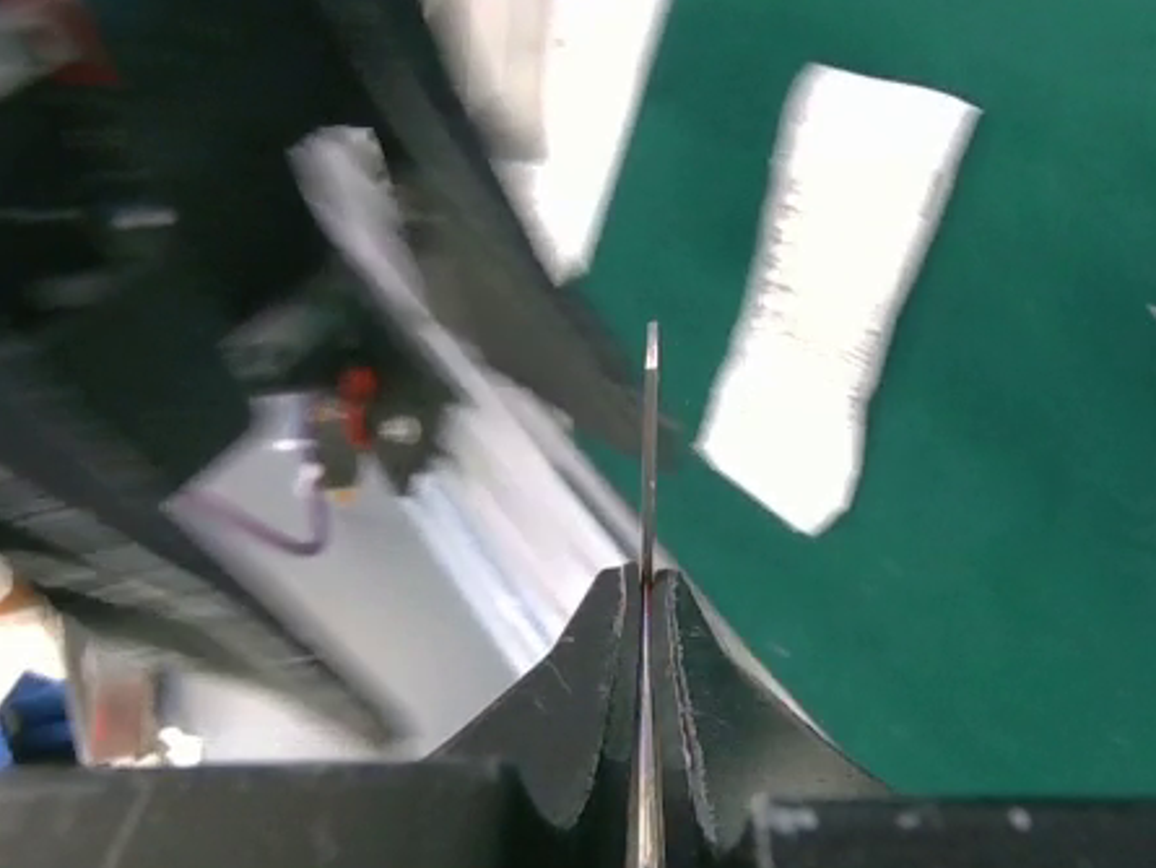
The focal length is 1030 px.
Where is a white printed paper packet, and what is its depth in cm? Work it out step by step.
Pixel: (871, 149)
Edge pixels: (754, 497), (891, 80)
Apparent size = sqrt((891 - 754)**2 + (497 - 80)**2) = 439 px
Actual size ~ 13.2 cm
Distance = focal length * actual size / apparent size = 1030 * 13.2 / 439 = 31.0 cm
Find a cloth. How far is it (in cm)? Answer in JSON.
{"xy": [1094, 580], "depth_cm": 24.9}
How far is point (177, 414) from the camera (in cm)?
20.1
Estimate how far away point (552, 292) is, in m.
0.192
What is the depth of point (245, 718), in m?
0.715
